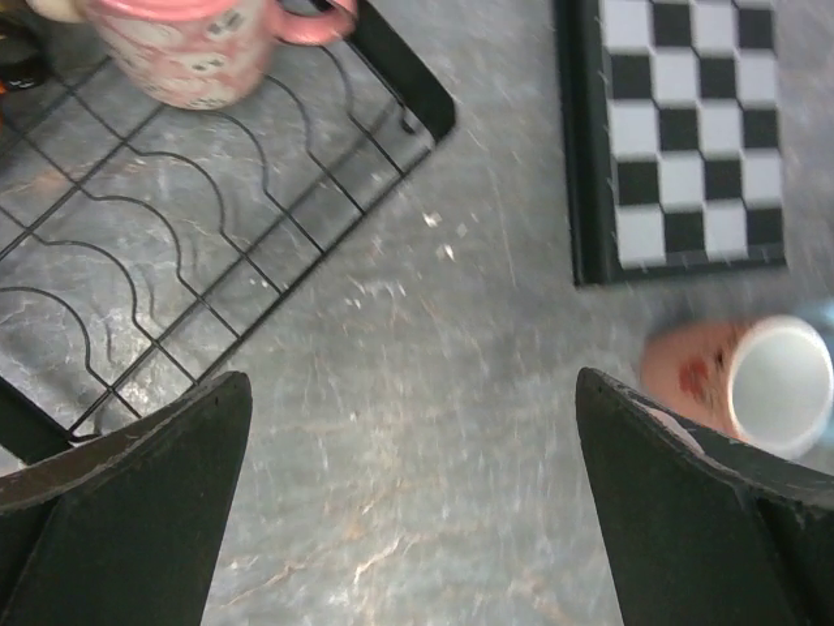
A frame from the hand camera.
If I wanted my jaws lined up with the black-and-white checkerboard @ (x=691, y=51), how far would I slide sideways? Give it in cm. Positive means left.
-19.4

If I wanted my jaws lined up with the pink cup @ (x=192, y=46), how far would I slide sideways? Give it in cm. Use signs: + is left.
+9.3

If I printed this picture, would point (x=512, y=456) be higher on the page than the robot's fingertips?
no

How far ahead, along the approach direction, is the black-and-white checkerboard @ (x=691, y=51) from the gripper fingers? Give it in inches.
12.1

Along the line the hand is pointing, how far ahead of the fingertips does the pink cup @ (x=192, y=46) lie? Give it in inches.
6.3

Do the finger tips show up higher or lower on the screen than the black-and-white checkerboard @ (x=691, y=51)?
lower

